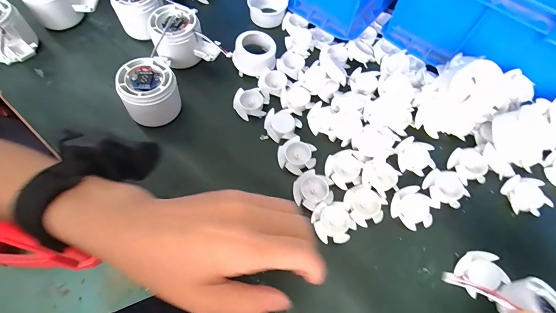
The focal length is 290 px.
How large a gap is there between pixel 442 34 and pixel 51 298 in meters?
1.184

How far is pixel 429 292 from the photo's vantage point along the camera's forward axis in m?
0.270

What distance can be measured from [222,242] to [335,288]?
14.5 cm

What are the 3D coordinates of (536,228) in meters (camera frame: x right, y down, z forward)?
(0.260, 0.072, 0.301)

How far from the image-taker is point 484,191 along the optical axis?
1.045 ft

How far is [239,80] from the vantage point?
37.0 cm

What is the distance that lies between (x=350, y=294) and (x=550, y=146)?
27.3 cm

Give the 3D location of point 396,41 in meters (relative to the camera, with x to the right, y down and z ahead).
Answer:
(0.157, -0.152, 0.397)

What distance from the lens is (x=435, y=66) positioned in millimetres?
366

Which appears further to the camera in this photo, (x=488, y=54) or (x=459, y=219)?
(x=488, y=54)

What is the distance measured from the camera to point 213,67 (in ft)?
1.207

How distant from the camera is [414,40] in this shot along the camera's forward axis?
1.243 feet

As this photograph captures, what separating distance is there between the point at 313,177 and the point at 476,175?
0.575 feet

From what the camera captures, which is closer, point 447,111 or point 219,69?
point 447,111

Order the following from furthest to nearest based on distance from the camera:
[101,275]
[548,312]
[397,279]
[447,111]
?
1. [101,275]
2. [447,111]
3. [397,279]
4. [548,312]

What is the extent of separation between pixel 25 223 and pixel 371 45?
15.65 inches

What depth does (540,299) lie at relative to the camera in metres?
0.224

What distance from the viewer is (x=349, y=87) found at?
1.195 ft

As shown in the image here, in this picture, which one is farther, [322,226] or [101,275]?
[101,275]

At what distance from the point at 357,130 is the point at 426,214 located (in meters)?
0.109

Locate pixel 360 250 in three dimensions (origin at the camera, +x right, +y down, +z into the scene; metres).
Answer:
(0.080, 0.091, 0.285)

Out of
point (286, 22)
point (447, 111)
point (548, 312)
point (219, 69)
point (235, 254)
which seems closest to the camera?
point (235, 254)

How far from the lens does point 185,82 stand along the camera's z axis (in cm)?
36.9
